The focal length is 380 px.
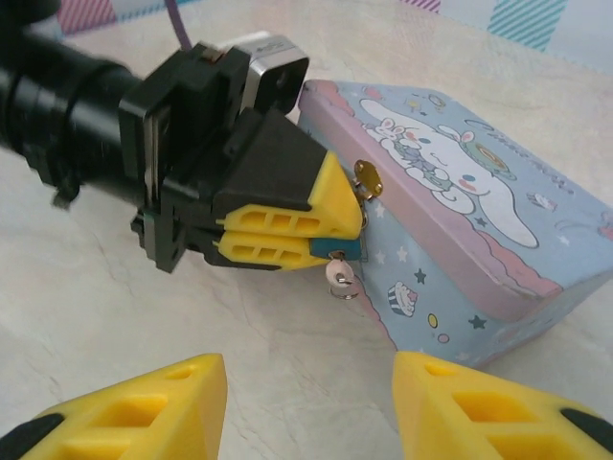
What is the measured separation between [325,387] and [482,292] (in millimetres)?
115

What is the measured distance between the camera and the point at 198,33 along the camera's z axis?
54.6cm

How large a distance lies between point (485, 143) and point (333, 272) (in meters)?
0.129

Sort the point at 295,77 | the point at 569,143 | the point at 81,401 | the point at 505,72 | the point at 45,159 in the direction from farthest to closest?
the point at 505,72, the point at 569,143, the point at 295,77, the point at 45,159, the point at 81,401

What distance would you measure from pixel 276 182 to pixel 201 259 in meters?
0.151

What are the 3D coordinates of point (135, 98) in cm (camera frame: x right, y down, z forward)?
(-5.6, -4.4, 12.5)

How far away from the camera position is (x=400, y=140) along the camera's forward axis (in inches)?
7.89

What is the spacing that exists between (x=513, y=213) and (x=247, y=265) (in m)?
0.128

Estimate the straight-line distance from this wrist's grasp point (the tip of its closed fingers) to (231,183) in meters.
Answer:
0.080

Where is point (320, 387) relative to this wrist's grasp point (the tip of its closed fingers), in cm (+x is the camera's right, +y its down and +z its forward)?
(0.9, 5.6, 12.6)

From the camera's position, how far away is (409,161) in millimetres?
185

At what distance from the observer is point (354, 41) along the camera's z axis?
510 millimetres

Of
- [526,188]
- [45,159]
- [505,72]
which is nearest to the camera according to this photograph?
[45,159]

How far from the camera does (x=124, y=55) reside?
50.6 centimetres

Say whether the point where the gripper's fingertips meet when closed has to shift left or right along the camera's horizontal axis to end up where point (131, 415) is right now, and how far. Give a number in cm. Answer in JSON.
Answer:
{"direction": "left", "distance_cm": 3.5}

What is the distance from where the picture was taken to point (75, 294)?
0.265 metres

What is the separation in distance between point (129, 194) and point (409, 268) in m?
0.129

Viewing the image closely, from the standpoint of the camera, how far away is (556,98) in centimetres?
40.6

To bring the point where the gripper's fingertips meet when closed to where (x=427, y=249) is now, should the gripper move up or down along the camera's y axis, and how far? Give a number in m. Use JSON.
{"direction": "up", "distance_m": 0.027}

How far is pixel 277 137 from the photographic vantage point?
168 mm

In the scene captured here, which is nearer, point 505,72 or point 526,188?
point 526,188

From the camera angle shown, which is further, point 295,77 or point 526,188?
point 295,77

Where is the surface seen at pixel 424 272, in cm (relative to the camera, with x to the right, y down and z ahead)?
(5.5, 1.8, 16.7)

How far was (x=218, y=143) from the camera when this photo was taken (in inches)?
6.43

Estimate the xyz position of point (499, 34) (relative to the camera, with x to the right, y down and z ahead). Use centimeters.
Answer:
(27.5, -27.5, 51.9)

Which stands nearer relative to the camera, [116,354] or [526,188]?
[526,188]

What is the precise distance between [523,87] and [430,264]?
36.7 centimetres
